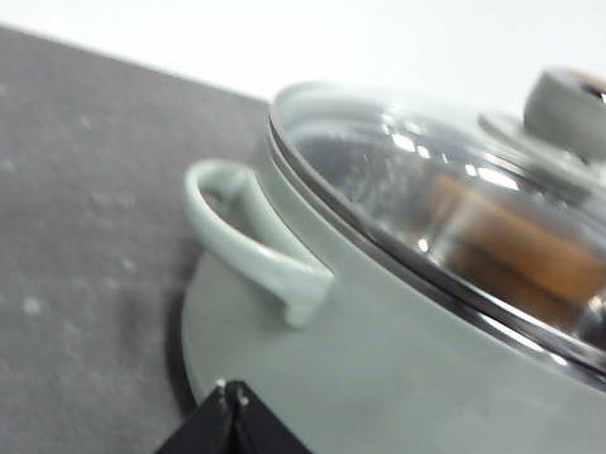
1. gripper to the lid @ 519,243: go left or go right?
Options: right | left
right
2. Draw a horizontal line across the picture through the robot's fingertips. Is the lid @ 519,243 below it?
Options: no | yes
no
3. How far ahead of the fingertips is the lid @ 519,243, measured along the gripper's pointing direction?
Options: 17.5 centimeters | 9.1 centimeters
17.5 centimeters
